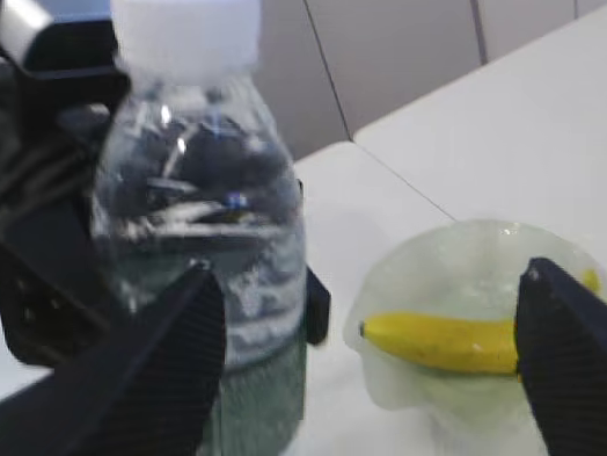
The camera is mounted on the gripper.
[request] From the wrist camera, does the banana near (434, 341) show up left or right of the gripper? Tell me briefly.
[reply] I'm going with right.
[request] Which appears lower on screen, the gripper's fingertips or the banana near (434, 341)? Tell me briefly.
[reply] The banana near (434, 341) is lower in the camera image.
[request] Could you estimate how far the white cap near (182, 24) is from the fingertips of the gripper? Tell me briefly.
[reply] It's 8.8 cm.
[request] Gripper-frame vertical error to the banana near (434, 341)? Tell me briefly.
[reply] 25.7 cm down in the wrist view.
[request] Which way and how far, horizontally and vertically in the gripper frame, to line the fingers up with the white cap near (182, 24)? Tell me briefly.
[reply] It's 5.0 cm left and 4.1 cm up.
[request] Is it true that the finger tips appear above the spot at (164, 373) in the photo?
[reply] Yes.
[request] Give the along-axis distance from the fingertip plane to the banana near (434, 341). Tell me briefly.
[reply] Something like 25.9 cm.
